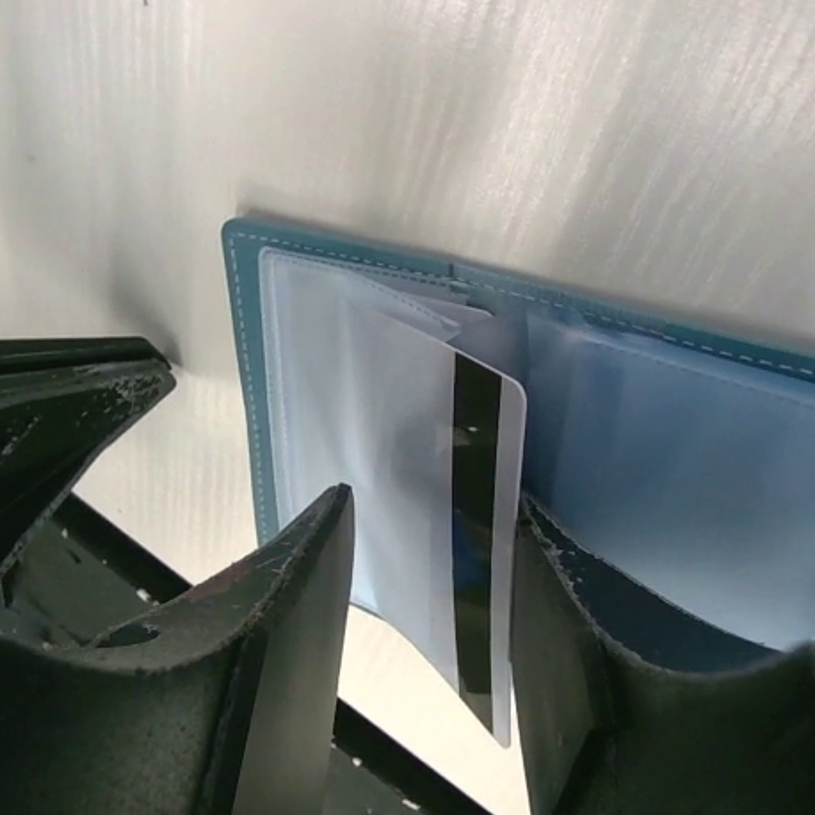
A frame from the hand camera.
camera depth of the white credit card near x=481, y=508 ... 13.7cm.
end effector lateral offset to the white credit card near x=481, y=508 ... Right: 1.1cm.
